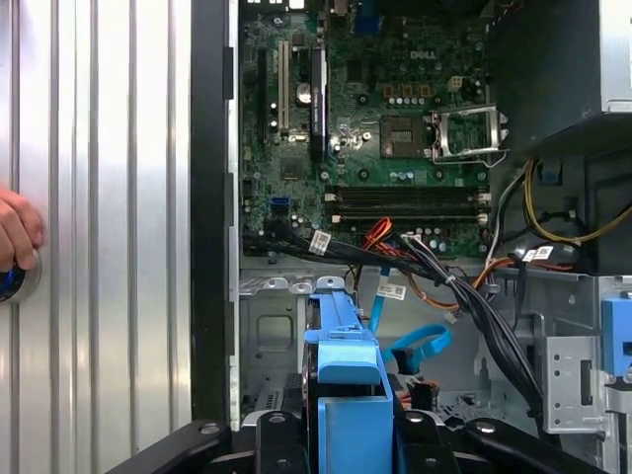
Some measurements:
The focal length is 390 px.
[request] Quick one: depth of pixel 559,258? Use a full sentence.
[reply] The distance from the camera to pixel 559,258 is 39.1 centimeters.
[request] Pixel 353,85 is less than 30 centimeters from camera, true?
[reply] Nope.
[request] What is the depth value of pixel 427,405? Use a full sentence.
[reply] Pixel 427,405 has a depth from the camera of 22.2 centimeters.
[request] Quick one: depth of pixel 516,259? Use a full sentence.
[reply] Pixel 516,259 is at a depth of 35.5 centimeters.
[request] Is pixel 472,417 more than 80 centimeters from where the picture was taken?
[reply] Nope.
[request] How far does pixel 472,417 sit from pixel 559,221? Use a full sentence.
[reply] Pixel 472,417 lies at a distance from pixel 559,221 of about 21.4 centimeters.
